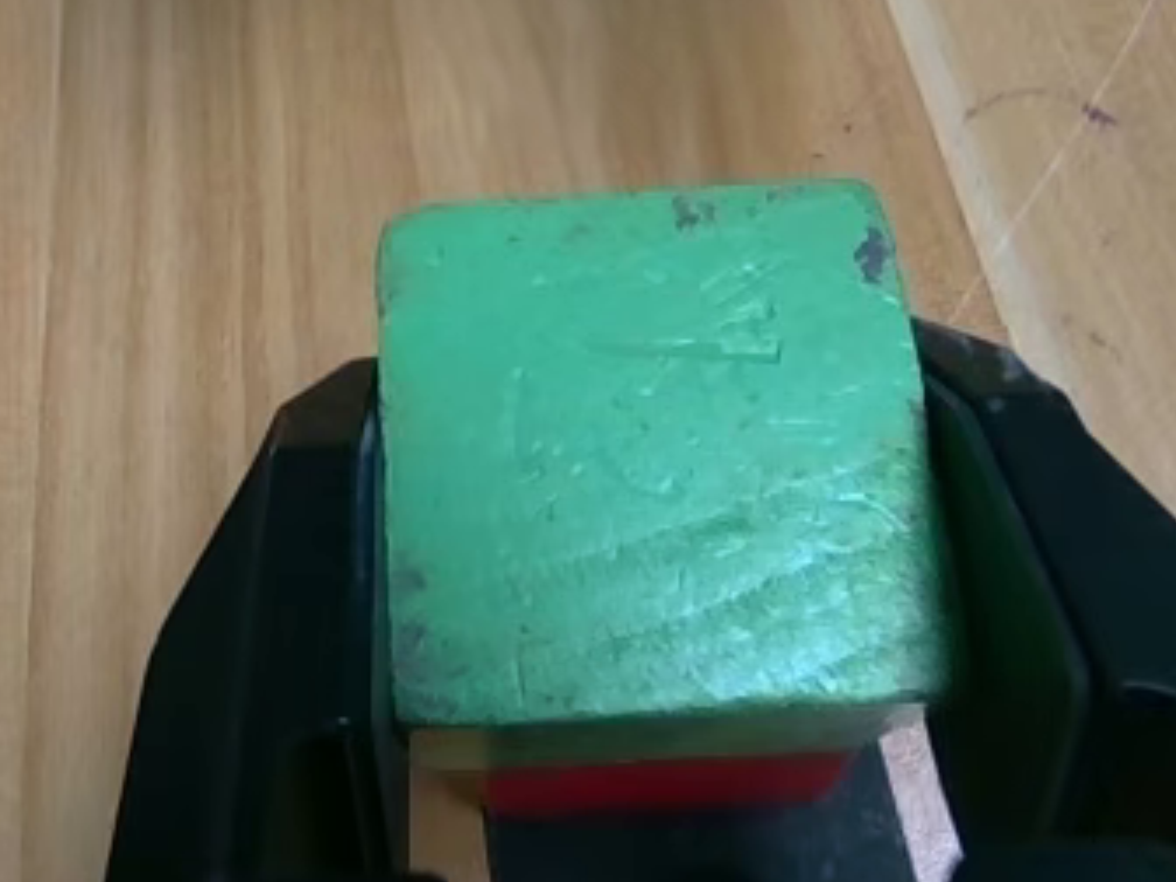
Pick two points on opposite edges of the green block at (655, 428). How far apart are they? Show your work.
Actual span ≈ 4.7 cm
Edge pixels: (640, 196), (678, 755)
Span in pixels = √((678 − 640)² + (755 − 196)²) = 560 px
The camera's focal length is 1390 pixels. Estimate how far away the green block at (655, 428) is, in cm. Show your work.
Distance from the camera = focal length × actual span / span in pixels = 1390 × 4.7 / 560 = 11.7 cm
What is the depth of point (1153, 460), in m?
0.182
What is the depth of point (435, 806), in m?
0.163
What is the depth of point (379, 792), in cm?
8.7
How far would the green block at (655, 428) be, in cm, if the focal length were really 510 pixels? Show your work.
Distance from the camera = focal length × actual span / span in pixels = 510 × 4.7 / 560 = 4.3 cm
